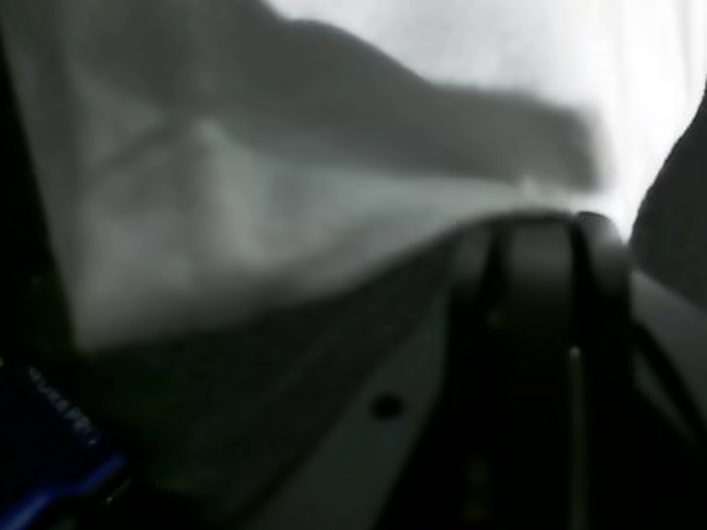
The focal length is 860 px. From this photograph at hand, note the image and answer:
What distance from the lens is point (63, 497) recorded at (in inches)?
10.74

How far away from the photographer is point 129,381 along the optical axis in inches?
7.65

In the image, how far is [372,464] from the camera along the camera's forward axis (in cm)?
7.7

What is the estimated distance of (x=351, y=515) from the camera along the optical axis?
0.233 feet
